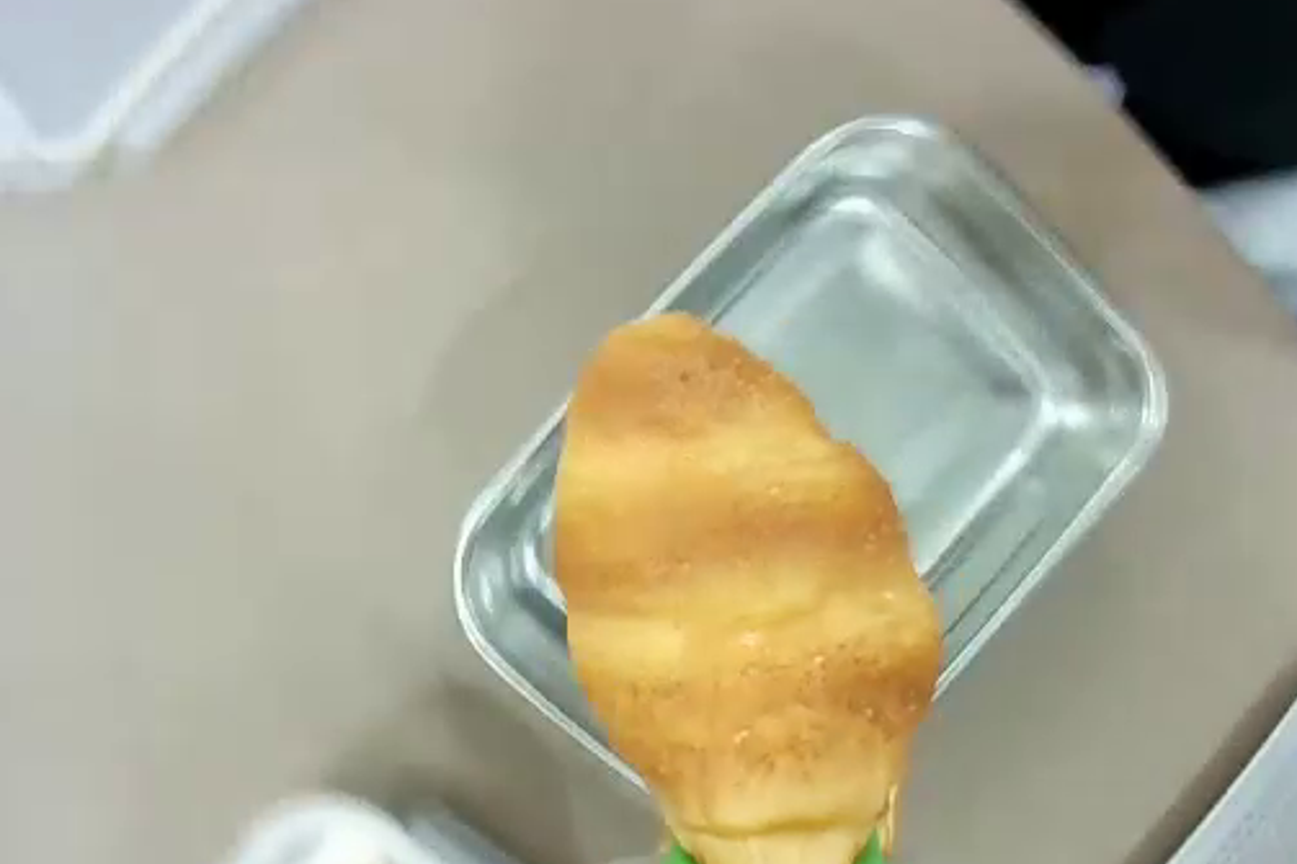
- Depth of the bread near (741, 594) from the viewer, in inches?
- 4.2in
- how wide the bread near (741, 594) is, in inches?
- 1.7in
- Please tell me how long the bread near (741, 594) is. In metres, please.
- 0.071m
